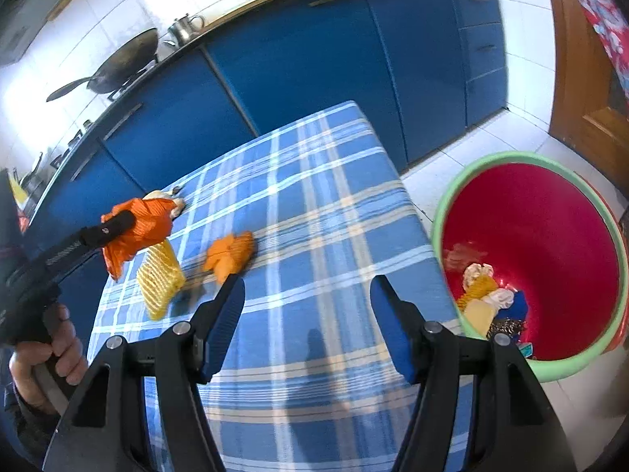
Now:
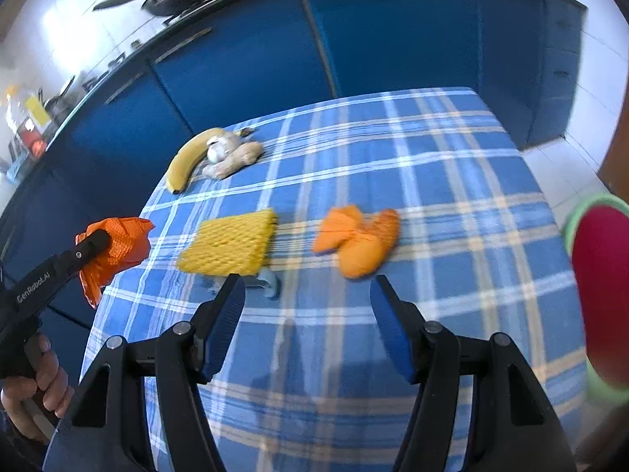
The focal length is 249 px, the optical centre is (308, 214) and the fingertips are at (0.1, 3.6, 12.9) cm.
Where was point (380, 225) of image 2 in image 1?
[232, 245]
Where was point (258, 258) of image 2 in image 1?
[177, 283]
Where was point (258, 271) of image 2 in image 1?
[177, 292]
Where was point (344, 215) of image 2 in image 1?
[221, 242]
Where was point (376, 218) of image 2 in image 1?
[233, 241]
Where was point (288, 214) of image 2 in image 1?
[196, 249]
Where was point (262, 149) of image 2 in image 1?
[184, 202]
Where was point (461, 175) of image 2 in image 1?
[314, 188]
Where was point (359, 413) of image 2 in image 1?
[233, 381]
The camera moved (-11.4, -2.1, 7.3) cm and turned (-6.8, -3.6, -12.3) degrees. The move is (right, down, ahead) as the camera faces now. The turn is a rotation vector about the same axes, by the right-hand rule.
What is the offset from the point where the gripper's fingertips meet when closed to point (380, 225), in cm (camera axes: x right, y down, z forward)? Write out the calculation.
In image 1: (232, 245)
Lens distortion: small
Corrected for the turn = (232, 245) rotated by (6.8, 3.6, 12.3) degrees = (247, 200)
Shift in x = 247 - 380 = -133 px
Pixels from centre = 247 - 308 = -61 px
Depth = (focal length · move right - pixels from centre · move ahead) / shift = (249 · (-11.4) - (-61) · 7.3) / (-133) = (-2838.6 - (-445.3)) / (-133) = -2393.3 / (-133) = 18.0 cm
Right of the camera = (x - centre x) · depth / focal length = (380 - 308) · 18.0 / 249 = 5.2 cm
Down from the camera = (y - centre y) · depth / focal length = (225 - 214) · 18.0 / 249 = 0.8 cm
From the fingertips = (right, down, depth) - fingertips = (5.2, 0.8, 18.0) - (0.1, 3.6, 12.9) = (5.1, -2.8, 5.1) cm
Between the fingers? no
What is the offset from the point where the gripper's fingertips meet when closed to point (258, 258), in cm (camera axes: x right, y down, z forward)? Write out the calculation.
In image 1: (177, 283)
Lens distortion: too large to triangulate
Depth by eye ≈ 19.1 cm
Right of the camera ≈ -4.0 cm
Down from the camera ≈ 3.5 cm
From the fingertips = (right, down, depth) - fingertips = (-4.0, 3.5, 19.1) - (0.1, 3.6, 12.9) = (-4.1, -0.1, 6.2) cm
Between the fingers? no
